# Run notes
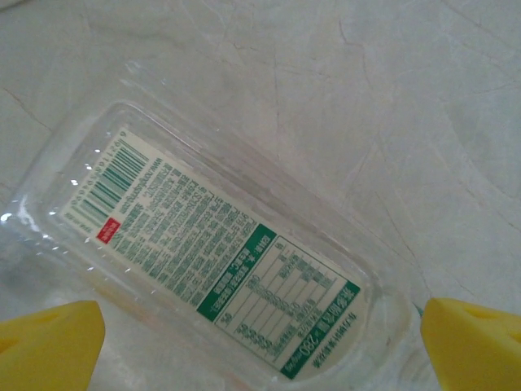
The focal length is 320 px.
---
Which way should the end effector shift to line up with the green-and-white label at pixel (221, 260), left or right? To bring the tool in line with the green-and-white label at pixel (221, 260), nudge it left.
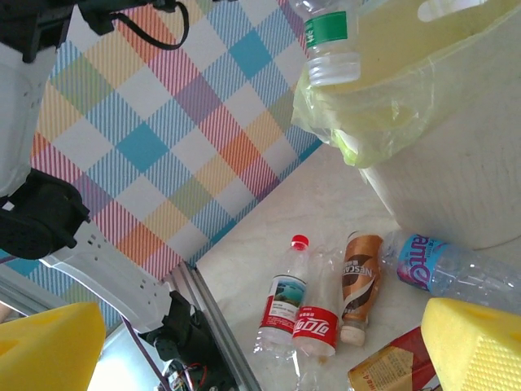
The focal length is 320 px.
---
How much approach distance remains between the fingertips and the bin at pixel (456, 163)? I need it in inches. Ignoring sideways offset, the bin at pixel (456, 163) is ahead of the fingertips along the tool axis by 10.0 in.
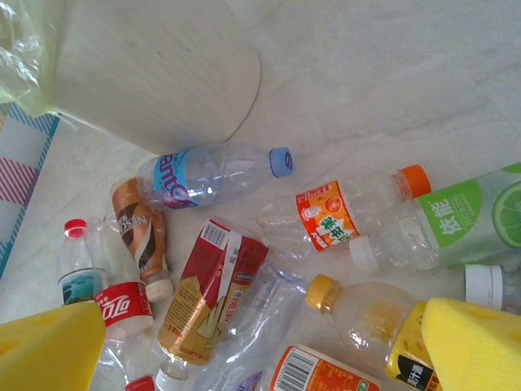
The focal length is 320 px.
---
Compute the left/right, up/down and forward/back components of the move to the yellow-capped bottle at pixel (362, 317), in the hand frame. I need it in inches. For the tool tip to get to the yellow-capped bottle at pixel (362, 317), move it 3.1 in right, 4.7 in down and 4.3 in forward.
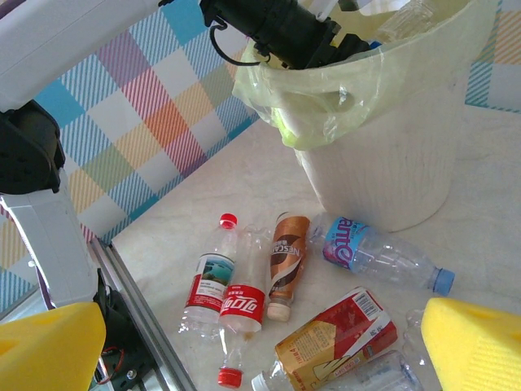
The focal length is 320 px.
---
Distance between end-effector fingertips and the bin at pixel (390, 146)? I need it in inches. Right now, the bin at pixel (390, 146) is 12.7 in from the gripper tips.
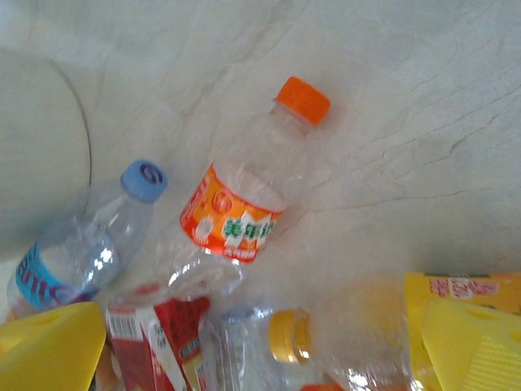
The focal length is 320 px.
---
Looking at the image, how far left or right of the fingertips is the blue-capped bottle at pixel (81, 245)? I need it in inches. To be in line with the blue-capped bottle at pixel (81, 245), the fingertips should slide 5.7 in left.
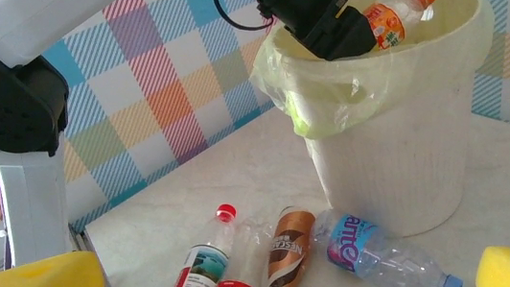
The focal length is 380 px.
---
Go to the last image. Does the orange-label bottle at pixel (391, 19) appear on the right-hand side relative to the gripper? yes
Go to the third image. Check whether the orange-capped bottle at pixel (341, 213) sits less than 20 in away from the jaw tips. yes
